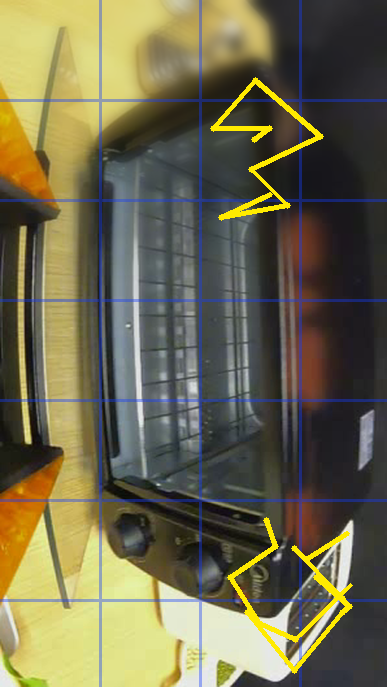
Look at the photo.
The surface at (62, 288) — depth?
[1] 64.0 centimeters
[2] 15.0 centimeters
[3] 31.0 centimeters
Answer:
[3]
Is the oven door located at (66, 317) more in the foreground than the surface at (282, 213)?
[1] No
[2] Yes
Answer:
[1]
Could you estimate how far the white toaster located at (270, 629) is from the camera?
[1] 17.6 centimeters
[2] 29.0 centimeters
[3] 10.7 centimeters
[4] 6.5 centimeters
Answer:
[2]
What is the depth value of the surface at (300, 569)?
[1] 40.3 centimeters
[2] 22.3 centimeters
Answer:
[2]
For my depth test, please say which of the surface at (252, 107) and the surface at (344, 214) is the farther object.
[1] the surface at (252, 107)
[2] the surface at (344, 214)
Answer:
[2]
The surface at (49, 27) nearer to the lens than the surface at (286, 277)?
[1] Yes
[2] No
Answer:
[2]
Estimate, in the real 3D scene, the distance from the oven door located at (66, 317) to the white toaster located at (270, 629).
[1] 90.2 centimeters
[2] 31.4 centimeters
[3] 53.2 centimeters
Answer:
[2]
